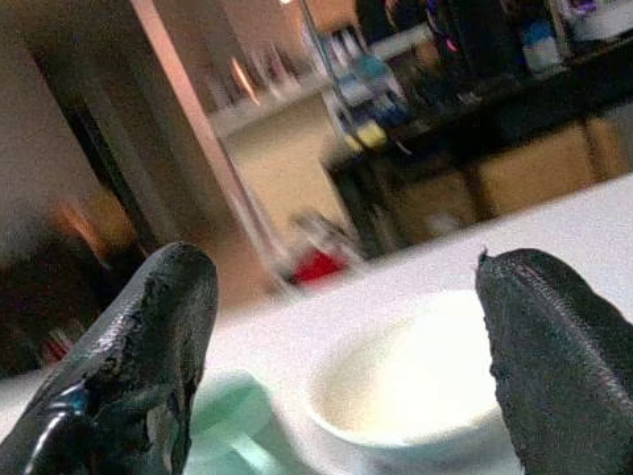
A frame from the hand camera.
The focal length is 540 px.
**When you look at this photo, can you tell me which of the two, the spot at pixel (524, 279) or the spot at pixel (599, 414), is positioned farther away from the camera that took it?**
the spot at pixel (524, 279)

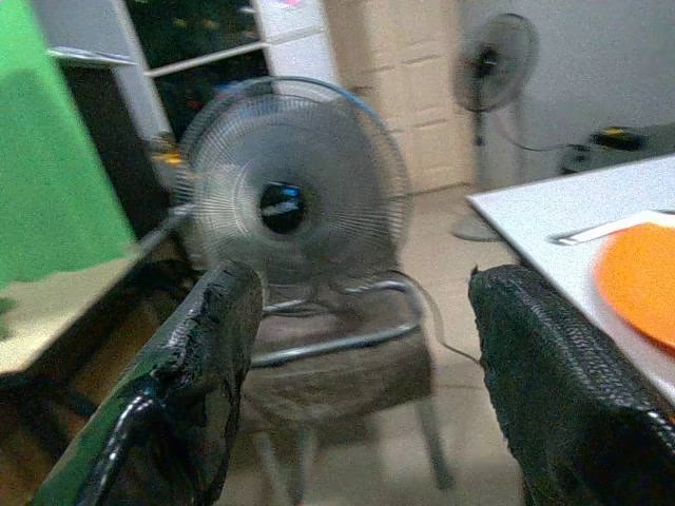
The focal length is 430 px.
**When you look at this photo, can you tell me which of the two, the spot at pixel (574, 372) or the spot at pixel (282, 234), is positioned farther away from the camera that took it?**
the spot at pixel (282, 234)

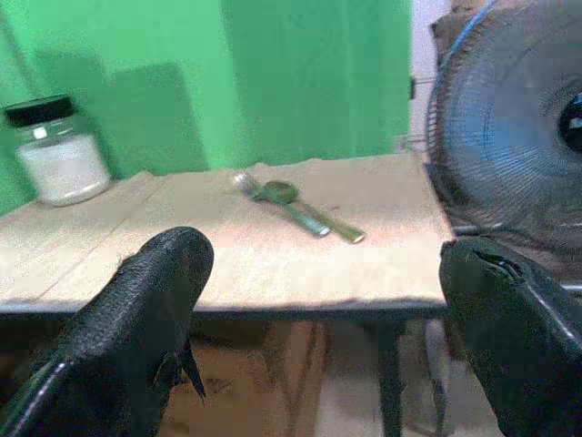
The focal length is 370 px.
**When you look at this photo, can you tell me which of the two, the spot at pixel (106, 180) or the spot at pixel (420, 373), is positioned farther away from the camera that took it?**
the spot at pixel (420, 373)

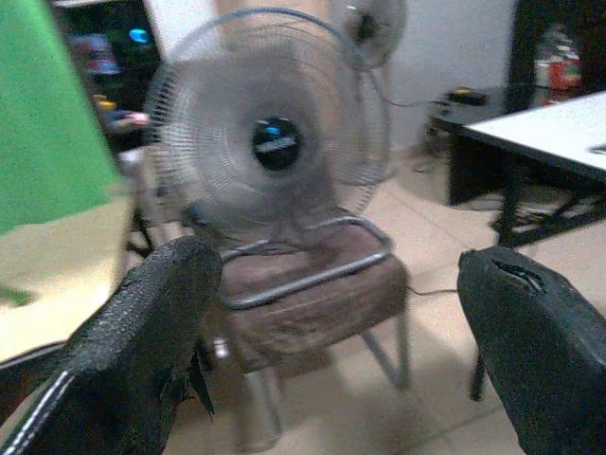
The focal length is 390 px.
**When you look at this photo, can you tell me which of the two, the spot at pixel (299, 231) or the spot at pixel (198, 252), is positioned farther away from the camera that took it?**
the spot at pixel (299, 231)

